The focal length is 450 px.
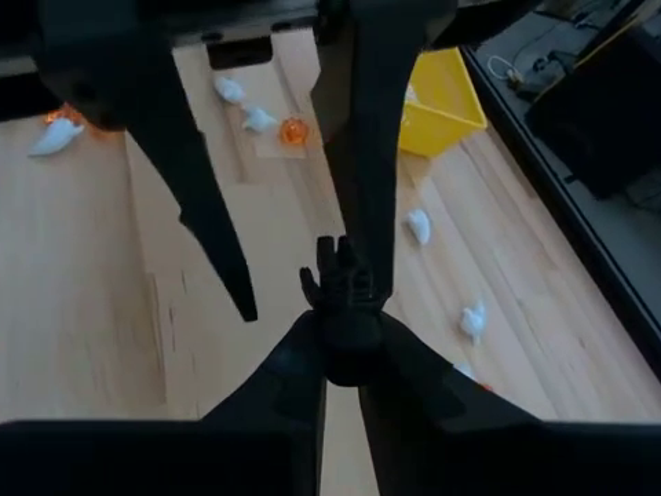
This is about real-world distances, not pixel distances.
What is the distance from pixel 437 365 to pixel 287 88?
359 millimetres

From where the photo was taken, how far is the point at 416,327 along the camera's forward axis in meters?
0.312

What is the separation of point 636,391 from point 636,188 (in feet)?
8.281

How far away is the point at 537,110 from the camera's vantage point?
2.294 m

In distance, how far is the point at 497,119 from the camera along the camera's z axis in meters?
0.503

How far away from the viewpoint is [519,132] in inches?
19.15

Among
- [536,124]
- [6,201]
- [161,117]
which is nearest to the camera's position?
[161,117]

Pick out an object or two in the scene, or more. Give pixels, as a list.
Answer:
- tiny black trinket [331, 276]

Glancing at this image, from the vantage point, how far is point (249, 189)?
313 mm

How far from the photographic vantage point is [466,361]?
315 mm

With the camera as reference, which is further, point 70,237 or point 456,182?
point 456,182

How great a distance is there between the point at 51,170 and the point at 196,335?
0.442 ft

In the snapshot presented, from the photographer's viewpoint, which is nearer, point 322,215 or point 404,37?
point 404,37

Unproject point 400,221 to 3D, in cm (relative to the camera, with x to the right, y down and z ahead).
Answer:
(5.4, -2.1, 36.2)

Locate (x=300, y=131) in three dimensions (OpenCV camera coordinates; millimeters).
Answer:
(-24, -92, 355)

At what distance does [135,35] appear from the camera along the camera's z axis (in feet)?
0.317

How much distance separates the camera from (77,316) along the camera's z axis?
0.220 metres
